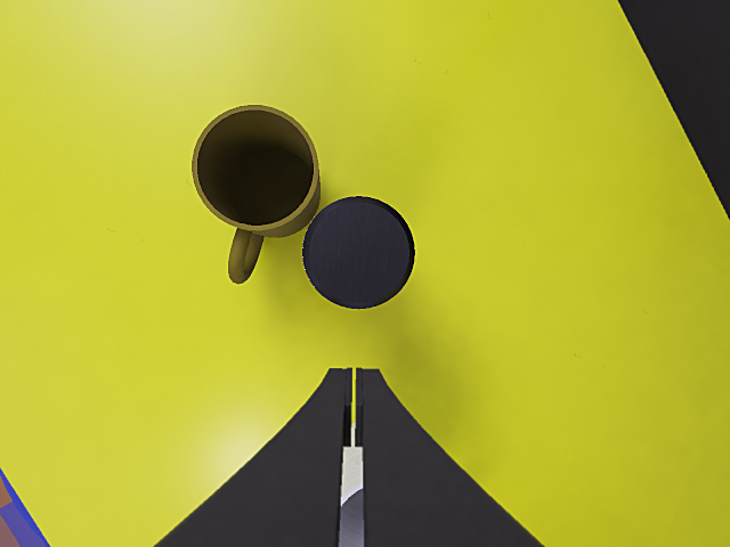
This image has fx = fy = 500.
depth check: the mug located at column 257, row 179 beyond the can located at column 358, row 252? (yes/no)
=> yes
From where this photo was taken, how far away is the spot at pixel column 324, row 140? Report lengths in mm. Roughly is fine. Spell it out.
=> four hundred seven millimetres
What is the distance between the camera and the spot at pixel column 674, row 210? Report lengths in mm. Roughly is fine. Spell it out.
=> four hundred thirty-one millimetres
